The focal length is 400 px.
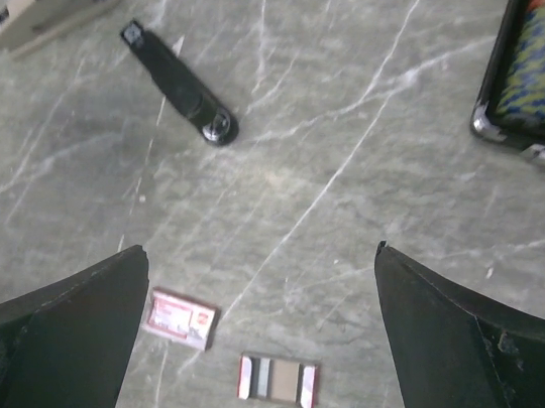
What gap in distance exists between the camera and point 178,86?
1.092ft

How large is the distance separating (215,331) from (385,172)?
216 mm

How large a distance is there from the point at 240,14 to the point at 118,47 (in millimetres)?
137

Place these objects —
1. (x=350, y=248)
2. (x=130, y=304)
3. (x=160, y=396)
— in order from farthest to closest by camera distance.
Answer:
(x=160, y=396) → (x=350, y=248) → (x=130, y=304)

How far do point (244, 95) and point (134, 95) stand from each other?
119 millimetres

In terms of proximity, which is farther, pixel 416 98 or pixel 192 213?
pixel 192 213

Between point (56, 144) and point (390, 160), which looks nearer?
point (390, 160)

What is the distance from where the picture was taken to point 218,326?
37.4 cm

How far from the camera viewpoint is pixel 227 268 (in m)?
0.378

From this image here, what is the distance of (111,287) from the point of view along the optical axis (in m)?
0.116

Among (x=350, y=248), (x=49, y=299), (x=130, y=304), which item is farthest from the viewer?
(x=350, y=248)

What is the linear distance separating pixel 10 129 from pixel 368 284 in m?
0.419

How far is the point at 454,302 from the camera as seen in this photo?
9.0 centimetres

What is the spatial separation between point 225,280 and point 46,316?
0.296 m

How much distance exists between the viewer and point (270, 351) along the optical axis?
36.2 centimetres

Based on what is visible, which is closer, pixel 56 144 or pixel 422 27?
pixel 422 27

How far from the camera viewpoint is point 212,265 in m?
0.381

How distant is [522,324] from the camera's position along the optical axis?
7.6 cm

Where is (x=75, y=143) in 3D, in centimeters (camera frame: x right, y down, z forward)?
(-21.1, -6.5, 42.4)

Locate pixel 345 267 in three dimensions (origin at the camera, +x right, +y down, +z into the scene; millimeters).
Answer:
(66, 57, 356)

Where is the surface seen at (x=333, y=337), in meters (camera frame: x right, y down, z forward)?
(0.054, 0.120, 0.352)

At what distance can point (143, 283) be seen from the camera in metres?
0.144
